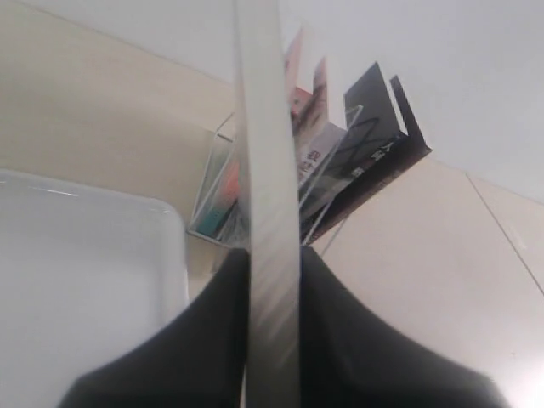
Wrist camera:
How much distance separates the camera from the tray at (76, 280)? About 14.1 inches
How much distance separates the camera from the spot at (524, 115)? About 35.2 inches
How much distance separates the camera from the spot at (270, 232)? About 3.9 inches
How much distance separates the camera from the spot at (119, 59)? About 23.2 inches
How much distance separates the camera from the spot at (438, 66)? About 29.8 inches
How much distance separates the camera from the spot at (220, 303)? About 3.3 inches
